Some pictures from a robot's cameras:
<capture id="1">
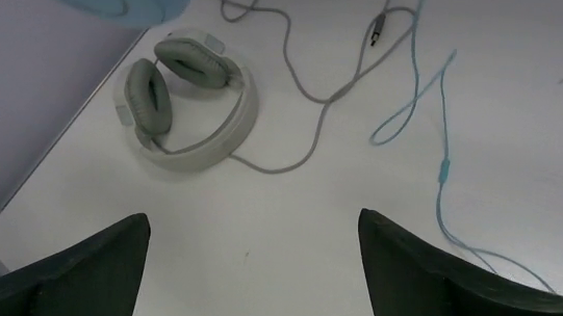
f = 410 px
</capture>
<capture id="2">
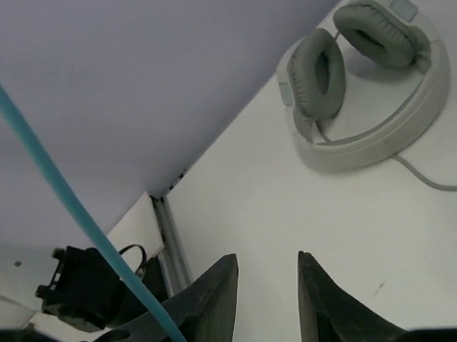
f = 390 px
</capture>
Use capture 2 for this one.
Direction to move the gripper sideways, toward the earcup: right.
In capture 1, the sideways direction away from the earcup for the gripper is right.
